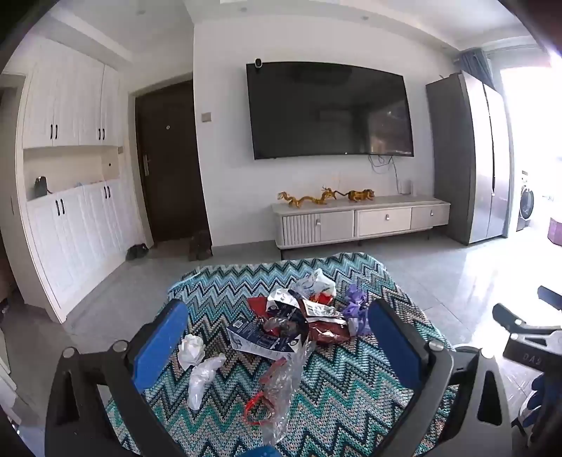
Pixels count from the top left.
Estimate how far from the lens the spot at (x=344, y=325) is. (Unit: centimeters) Its depth is about 34.5 cm.
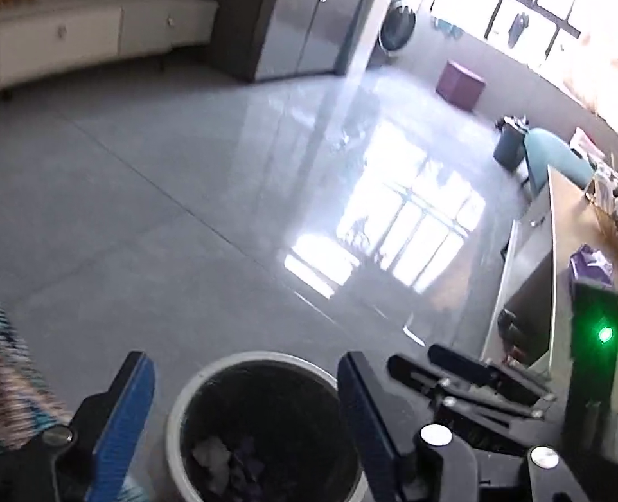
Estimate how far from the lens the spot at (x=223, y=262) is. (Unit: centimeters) Its depth is about 95.2 cm.
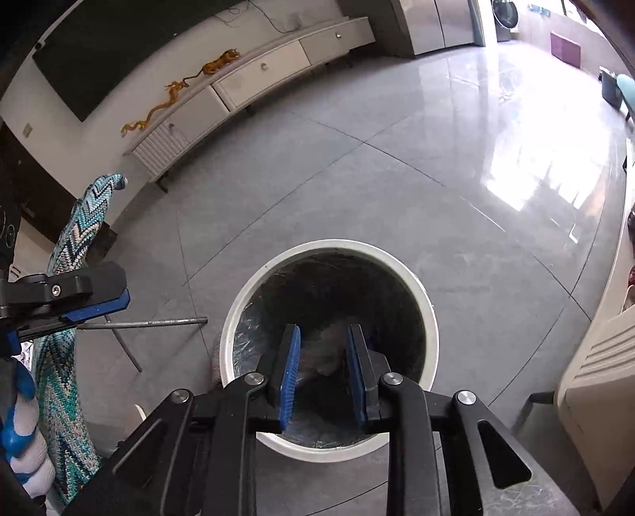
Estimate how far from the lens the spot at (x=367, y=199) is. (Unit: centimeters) Its depth is about 65.0 cm.
